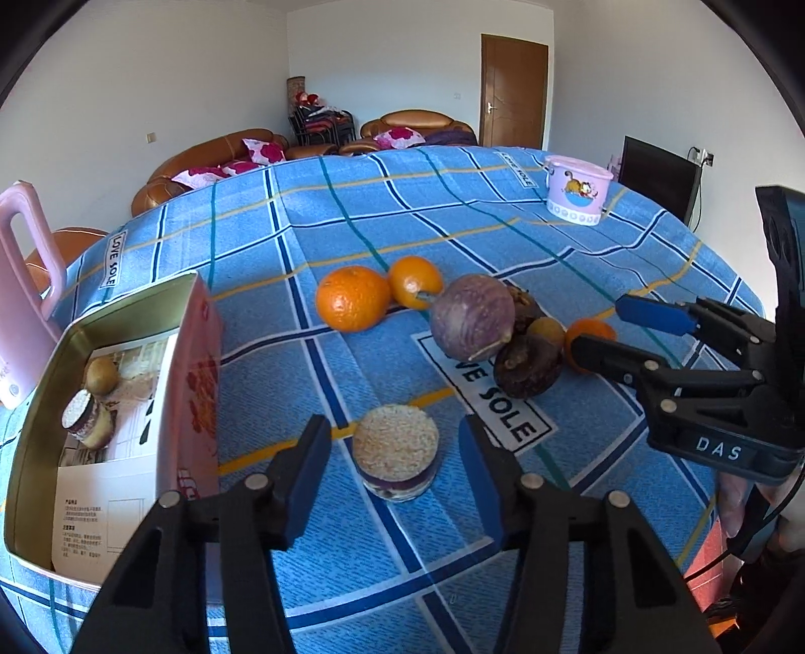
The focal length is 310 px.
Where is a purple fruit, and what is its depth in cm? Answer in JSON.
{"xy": [473, 312], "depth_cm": 14.6}
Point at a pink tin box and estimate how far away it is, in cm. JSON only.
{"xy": [577, 184], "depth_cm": 31.4}
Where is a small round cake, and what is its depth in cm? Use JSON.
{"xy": [395, 441], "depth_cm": 11.1}
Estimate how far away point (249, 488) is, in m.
0.069
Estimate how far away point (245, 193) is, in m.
0.329
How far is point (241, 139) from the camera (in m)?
2.278
